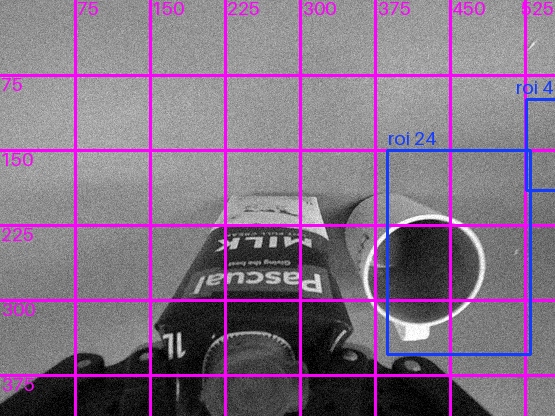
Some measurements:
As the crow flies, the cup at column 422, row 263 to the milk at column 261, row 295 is 23 cm.
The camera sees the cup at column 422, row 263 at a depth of 30 cm.
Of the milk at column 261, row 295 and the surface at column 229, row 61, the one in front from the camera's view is the milk at column 261, row 295.
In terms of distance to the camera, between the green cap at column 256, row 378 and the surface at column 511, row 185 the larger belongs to the surface at column 511, row 185.
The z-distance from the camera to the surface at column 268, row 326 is 11 cm.
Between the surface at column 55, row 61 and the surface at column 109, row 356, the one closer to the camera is the surface at column 55, row 61.
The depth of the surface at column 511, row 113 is 29 cm.
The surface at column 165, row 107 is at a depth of 30 cm.
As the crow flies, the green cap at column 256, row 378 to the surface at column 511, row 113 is 32 cm.
